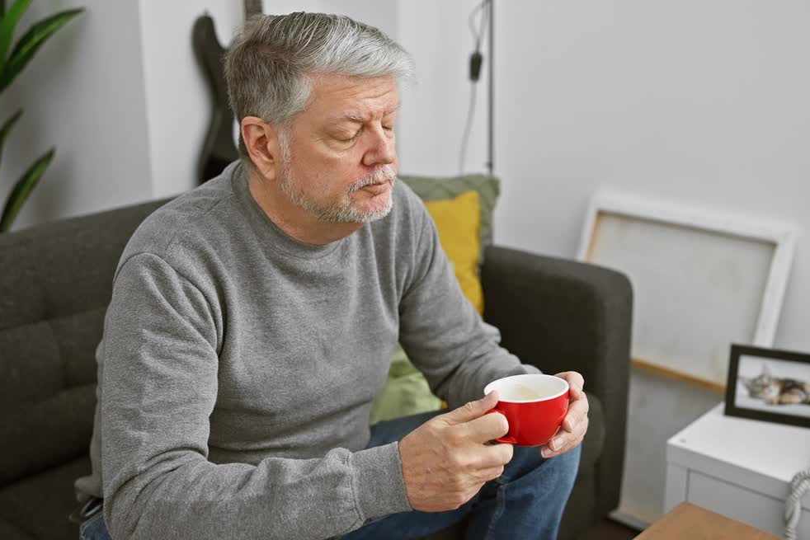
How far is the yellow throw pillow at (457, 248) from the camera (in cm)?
213.9
